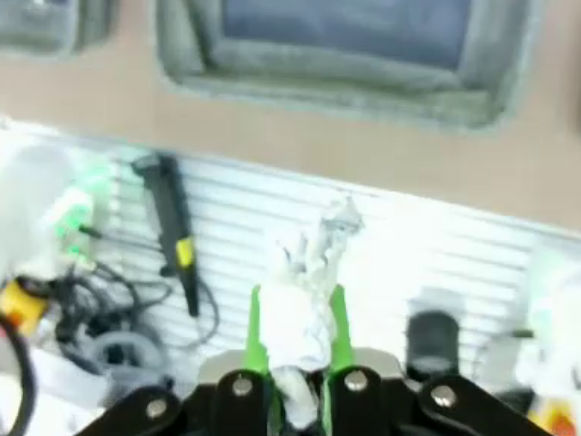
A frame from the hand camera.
- sensor-to-spot at (272, 195) distance: 717 mm
- the spot at (342, 81) depth: 454 mm
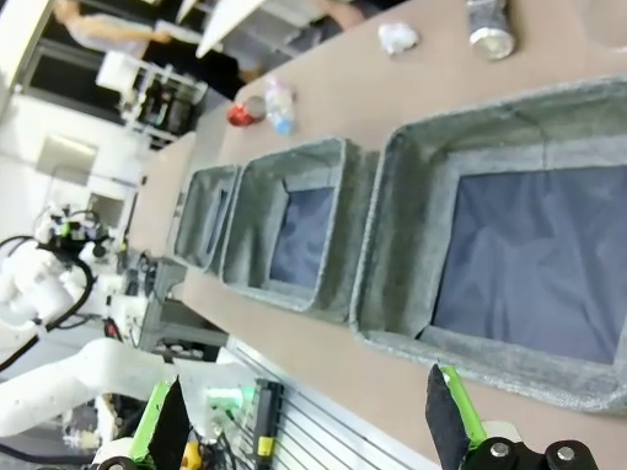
- sensor-to-spot at (467, 233) distance: 437 mm
- the spot at (220, 83) depth: 3440 mm
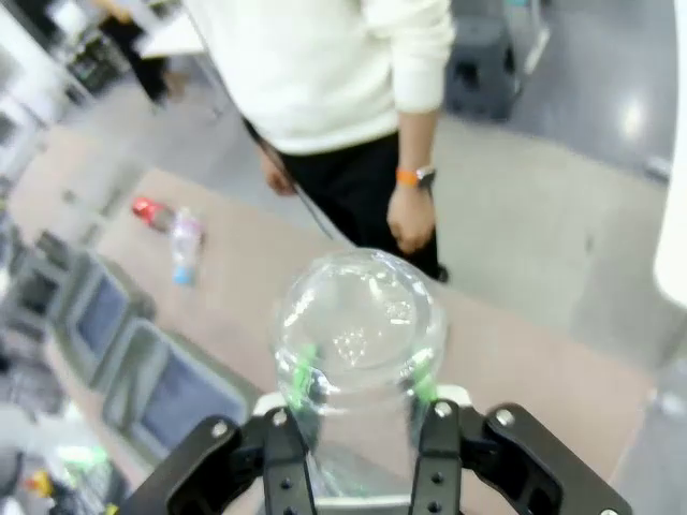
- sensor-to-spot at (39, 315) distance: 1587 mm
- the spot at (517, 400) depth: 451 mm
